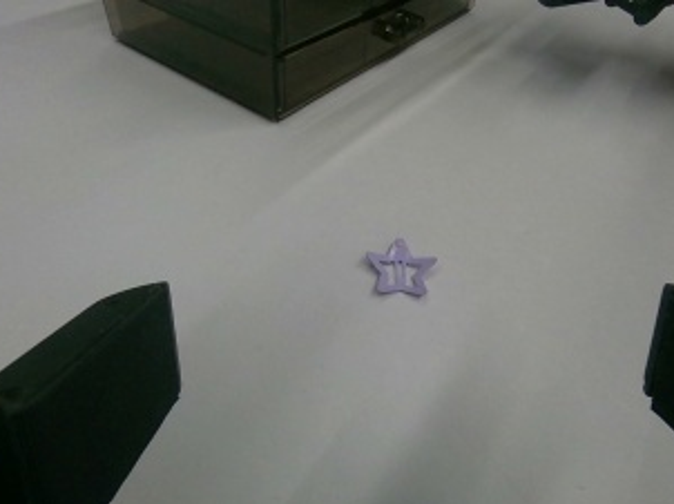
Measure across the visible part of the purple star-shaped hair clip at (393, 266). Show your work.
True size: about 2.5 cm
Opposite edges: (370, 264), (430, 271)
Size in the image = sqrt((430 - 370)^2 + (271 - 264)^2) = 60 px
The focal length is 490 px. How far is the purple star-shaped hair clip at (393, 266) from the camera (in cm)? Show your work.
Distance = focal length * true size / size in the image = 490 * 2.5 / 60 = 20.4 cm
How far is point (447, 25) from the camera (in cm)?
36.2
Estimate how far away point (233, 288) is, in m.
0.183
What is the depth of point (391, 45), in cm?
31.3
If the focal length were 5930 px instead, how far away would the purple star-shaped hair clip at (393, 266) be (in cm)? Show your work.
Distance = focal length * true size / size in the image = 5930 * 2.5 / 60 = 247.1 cm
